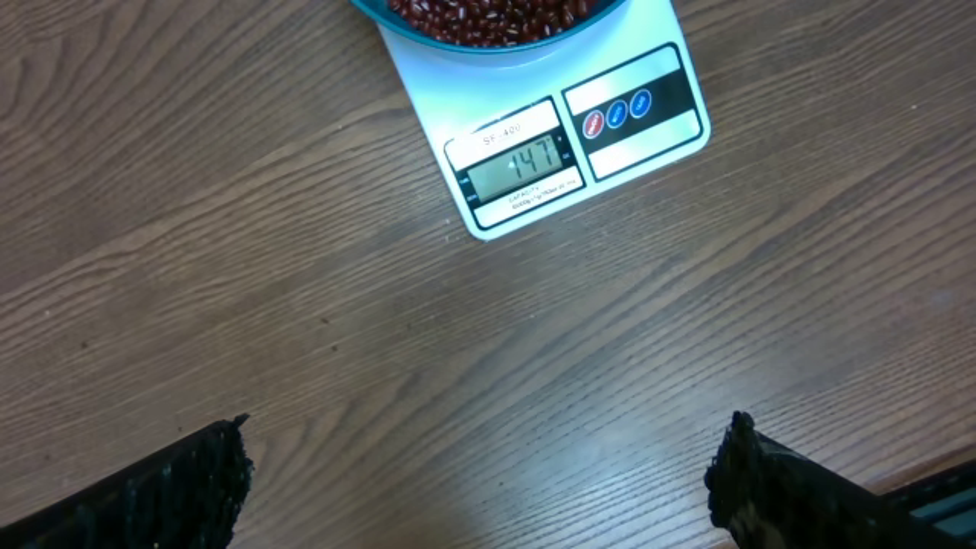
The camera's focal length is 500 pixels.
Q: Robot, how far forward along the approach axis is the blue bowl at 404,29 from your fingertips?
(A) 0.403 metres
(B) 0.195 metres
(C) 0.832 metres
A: (B)
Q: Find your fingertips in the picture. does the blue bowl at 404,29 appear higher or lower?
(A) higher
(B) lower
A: (A)
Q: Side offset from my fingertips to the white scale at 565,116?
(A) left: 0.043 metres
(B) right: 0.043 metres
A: (B)
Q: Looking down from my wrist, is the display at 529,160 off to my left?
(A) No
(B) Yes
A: (A)
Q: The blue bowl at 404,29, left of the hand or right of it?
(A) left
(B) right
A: (A)
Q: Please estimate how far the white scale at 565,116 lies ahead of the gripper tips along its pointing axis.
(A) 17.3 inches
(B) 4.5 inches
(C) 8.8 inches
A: (C)
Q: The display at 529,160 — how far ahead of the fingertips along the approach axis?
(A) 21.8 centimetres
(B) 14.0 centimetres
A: (A)
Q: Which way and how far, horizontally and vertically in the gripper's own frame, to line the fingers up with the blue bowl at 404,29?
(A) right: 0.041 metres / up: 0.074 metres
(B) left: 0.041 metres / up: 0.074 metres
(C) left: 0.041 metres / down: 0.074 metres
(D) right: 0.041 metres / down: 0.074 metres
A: (B)
